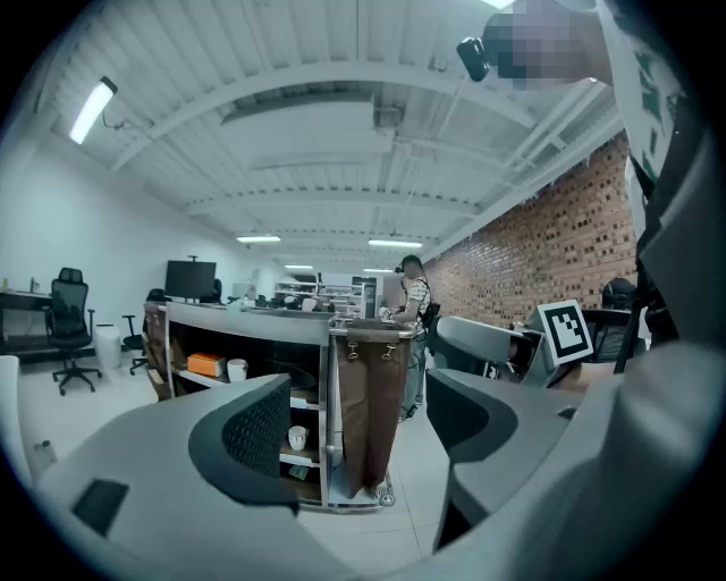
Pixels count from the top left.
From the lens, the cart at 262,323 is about 21 inches away.
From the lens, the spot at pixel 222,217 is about 129 inches away.
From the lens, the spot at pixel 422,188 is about 96 inches away.
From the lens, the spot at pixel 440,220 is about 131 inches away.
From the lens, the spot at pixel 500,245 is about 83 inches away.
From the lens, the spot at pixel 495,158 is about 52 inches away.
